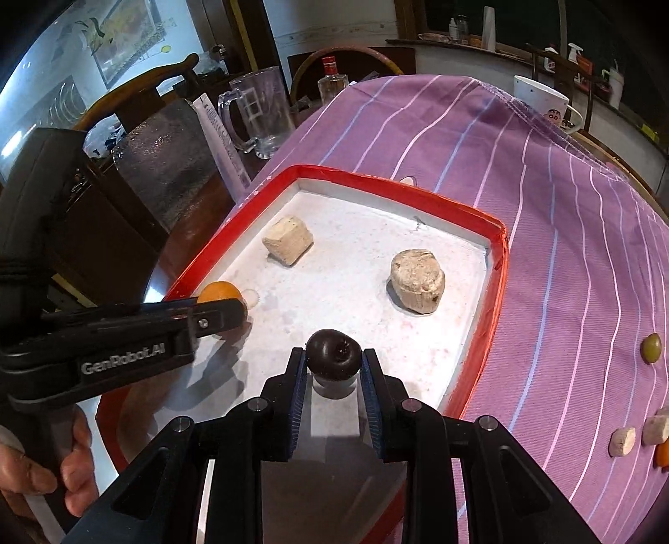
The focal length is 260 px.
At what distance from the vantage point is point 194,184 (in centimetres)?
48.7

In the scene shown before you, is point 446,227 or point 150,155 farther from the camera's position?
point 150,155

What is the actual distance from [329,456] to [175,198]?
1.830 feet

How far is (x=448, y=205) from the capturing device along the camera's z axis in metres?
0.174

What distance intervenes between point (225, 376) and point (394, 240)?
0.159 metres

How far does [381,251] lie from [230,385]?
0.472 feet

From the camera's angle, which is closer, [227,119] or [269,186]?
[269,186]

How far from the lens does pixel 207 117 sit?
195 mm

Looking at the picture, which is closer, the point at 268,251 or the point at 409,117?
the point at 268,251

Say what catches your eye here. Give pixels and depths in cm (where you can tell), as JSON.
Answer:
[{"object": "small green fruit", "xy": [651, 347]}, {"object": "purple striped cloth", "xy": [565, 268]}, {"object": "dark round fruit", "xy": [333, 354], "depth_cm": 11.1}]

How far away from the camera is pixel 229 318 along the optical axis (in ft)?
0.464

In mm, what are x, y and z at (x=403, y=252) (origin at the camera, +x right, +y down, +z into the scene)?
(45, -22, 154)

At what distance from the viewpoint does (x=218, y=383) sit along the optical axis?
0.155m

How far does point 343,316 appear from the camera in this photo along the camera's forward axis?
167mm

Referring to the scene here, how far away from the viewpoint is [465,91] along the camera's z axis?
250 millimetres

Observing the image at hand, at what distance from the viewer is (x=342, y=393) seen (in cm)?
14.0

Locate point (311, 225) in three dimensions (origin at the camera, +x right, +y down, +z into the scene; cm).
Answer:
(-1.7, -5.4, 21.8)

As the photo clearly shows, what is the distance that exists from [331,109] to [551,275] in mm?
305
